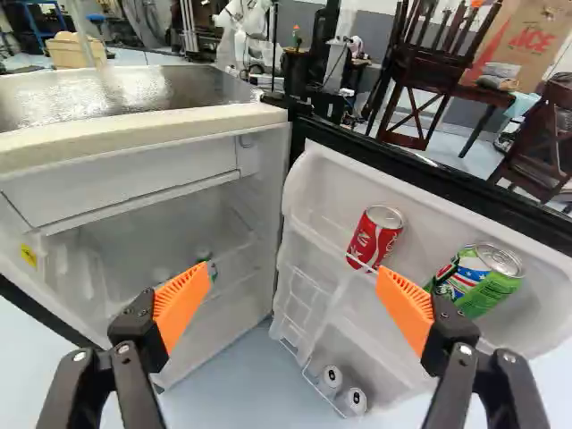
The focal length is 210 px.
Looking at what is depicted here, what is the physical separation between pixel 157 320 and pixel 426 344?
147mm

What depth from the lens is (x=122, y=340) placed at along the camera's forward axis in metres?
0.10

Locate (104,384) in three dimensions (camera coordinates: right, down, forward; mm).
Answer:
(-94, 79, 101)

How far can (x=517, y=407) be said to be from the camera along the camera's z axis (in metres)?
0.08

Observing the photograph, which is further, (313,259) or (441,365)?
(313,259)

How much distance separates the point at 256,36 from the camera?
6.889 feet

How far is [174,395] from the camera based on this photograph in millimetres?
663

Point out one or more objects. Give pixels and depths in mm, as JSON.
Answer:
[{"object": "small fridge", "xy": [126, 174], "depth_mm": 327}]

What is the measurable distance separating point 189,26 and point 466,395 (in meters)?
6.34

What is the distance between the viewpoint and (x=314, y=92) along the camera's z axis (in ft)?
4.83

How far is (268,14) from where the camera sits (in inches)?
81.67

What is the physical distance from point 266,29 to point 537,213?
280.4cm

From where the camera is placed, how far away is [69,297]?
32.9 cm

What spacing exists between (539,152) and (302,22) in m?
2.85

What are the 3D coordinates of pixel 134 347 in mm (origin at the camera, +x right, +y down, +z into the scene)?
(-77, 60, 101)

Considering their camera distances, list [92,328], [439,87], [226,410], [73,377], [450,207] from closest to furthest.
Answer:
[73,377] < [450,207] < [92,328] < [226,410] < [439,87]

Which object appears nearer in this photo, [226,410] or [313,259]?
[313,259]

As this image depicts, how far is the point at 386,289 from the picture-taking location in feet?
0.55
